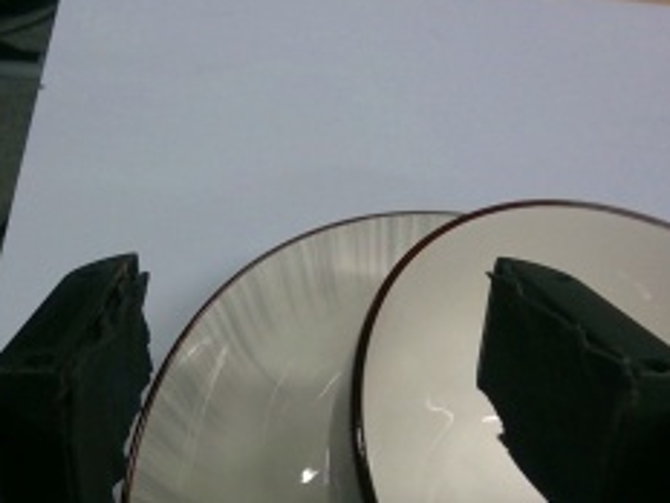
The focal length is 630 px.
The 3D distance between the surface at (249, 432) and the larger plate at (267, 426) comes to 0.6 centimetres.
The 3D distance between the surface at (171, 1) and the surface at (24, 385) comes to 27.4 centimetres.
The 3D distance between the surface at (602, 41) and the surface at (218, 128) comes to 23.0 centimetres.
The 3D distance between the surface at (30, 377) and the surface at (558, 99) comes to 29.8 centimetres.
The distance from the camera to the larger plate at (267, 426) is 16.2 centimetres.
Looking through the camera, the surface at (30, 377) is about 6.5 centimetres away.
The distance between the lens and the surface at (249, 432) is 15.8 centimetres.
